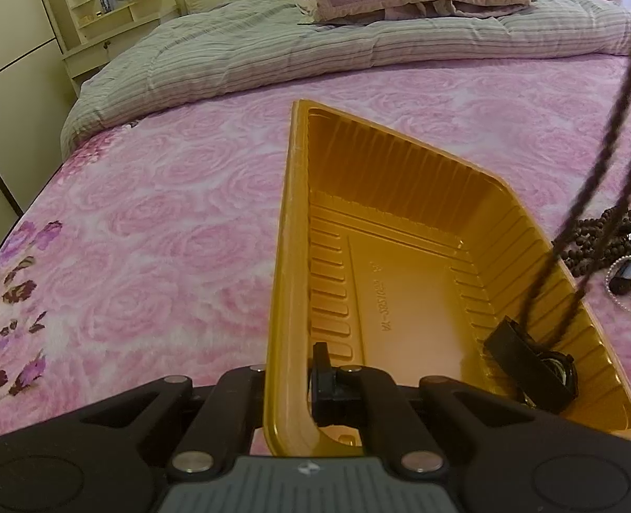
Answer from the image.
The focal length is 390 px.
In camera coordinates, the gold plastic tray at column 423, row 248 has a depth of 12.3 inches.
Of the black watch at column 531, row 369 and the surface at column 42, row 411, the one with the larger depth is the surface at column 42, row 411.
Comparing the surface at column 89, row 184 with the folded quilt at column 318, row 44, the object at greater depth is the folded quilt at column 318, row 44.
Seen from the camera, the surface at column 158, row 255 lies at a depth of 15.2 inches.
